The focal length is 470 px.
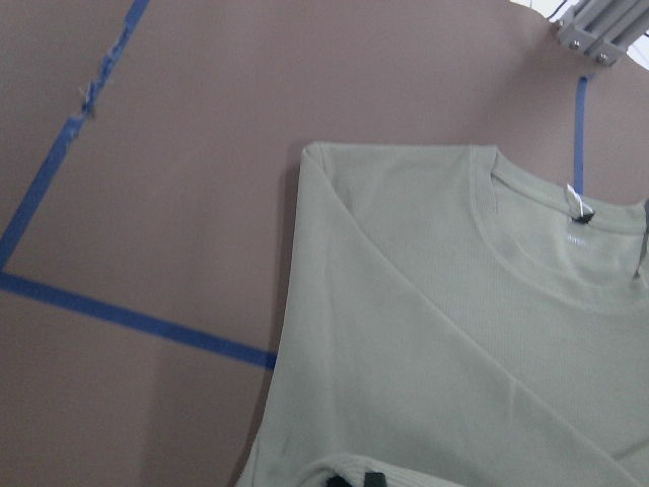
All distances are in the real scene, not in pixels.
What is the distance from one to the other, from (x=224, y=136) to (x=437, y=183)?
0.17 meters

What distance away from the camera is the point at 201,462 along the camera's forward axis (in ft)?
0.87

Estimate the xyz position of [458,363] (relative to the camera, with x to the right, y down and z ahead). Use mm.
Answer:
(94, 82, 331)

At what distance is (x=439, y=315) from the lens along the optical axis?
0.34 metres

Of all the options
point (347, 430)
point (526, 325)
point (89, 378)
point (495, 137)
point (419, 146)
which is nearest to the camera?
point (89, 378)

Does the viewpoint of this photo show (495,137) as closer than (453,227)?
No

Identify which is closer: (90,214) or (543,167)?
(90,214)

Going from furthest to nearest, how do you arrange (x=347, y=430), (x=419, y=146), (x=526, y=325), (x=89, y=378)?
(x=419, y=146) → (x=526, y=325) → (x=347, y=430) → (x=89, y=378)

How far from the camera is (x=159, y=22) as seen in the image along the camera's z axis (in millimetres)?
365

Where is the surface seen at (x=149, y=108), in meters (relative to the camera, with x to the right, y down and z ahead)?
(-0.125, -0.099, 0.337)

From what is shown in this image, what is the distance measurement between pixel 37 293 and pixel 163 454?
119 mm

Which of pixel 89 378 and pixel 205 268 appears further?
pixel 205 268

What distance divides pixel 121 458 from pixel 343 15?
0.38 metres

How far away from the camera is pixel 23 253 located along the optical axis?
281 millimetres

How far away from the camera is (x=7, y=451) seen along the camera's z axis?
0.25 meters

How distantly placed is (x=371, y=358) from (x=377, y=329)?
21 millimetres

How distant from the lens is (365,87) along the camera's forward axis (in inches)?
15.62

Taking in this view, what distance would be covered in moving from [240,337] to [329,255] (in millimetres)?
85

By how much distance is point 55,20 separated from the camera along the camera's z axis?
0.34 meters

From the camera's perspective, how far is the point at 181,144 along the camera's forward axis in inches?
13.15

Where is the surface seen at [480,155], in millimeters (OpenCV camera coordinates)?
(133, -77, 403)

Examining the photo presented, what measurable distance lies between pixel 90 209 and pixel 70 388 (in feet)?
0.36

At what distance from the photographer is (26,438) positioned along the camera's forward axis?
251mm
